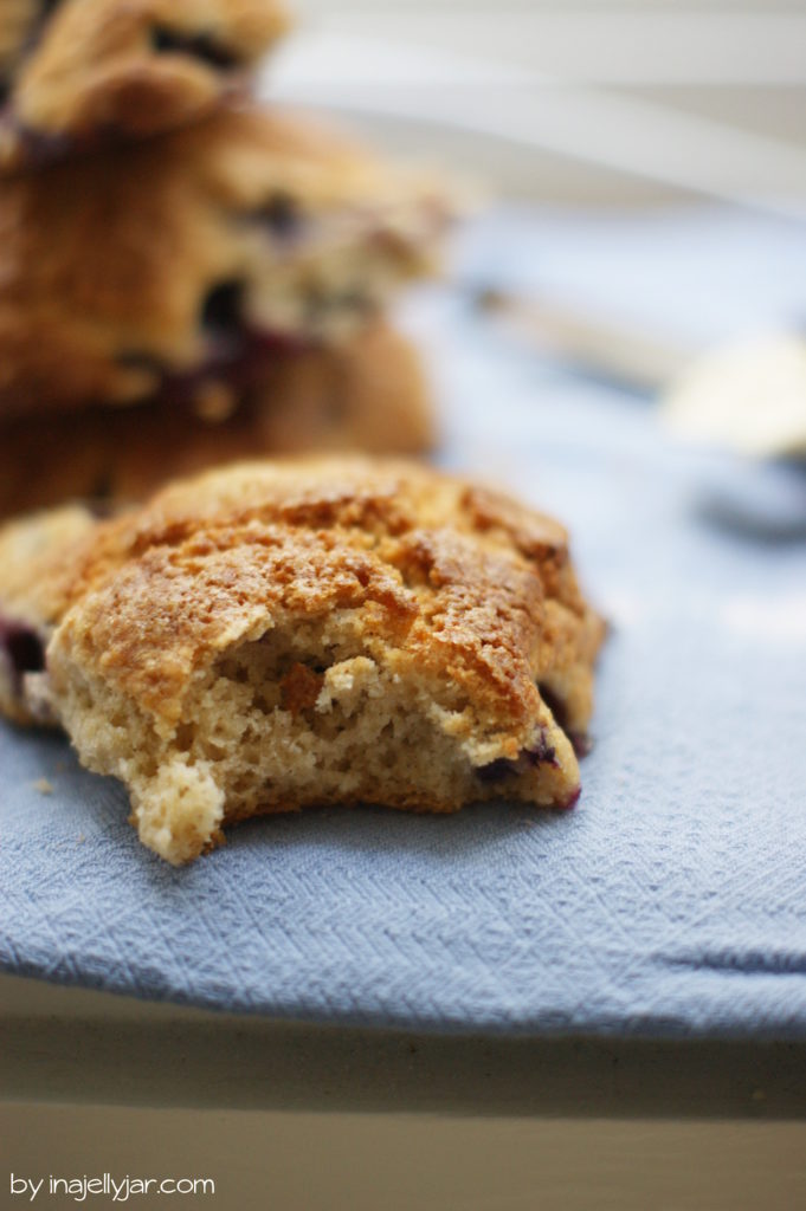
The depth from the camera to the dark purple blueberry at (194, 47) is 0.252 meters.
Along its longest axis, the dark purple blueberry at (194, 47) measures 0.013 meters.
